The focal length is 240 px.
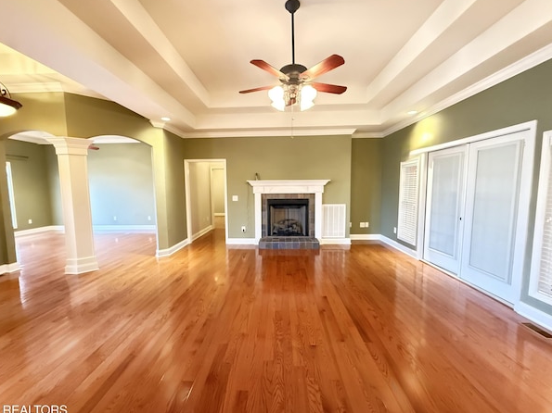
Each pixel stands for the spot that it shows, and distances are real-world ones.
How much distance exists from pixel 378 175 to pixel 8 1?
6348 millimetres

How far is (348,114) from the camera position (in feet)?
16.8

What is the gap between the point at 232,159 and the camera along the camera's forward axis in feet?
18.8

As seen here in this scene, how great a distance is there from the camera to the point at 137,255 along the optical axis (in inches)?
191

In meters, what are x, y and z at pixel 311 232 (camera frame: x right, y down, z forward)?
(0.84, 0.64, 5.74)

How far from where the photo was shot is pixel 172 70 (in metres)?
3.09

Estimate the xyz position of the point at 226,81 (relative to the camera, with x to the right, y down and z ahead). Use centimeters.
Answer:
(-86, -217, 412)

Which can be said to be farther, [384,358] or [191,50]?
[191,50]

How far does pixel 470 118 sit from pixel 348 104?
203 cm

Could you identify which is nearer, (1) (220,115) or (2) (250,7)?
(2) (250,7)

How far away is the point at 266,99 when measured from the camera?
15.3 feet

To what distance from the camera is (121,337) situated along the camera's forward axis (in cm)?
216

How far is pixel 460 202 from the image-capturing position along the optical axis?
357cm

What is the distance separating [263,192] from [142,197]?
4.34 metres

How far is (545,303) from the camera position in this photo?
241 cm

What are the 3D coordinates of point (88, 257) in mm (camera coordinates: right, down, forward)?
(-3133, 860, 3867)

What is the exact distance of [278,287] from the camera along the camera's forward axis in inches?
130

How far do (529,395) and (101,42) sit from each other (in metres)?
4.59

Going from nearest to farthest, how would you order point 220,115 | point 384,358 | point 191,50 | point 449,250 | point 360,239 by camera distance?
point 384,358, point 191,50, point 449,250, point 220,115, point 360,239

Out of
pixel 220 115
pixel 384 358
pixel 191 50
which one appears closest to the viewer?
pixel 384 358

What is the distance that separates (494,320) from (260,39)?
4118mm

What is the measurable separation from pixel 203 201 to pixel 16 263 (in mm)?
4049
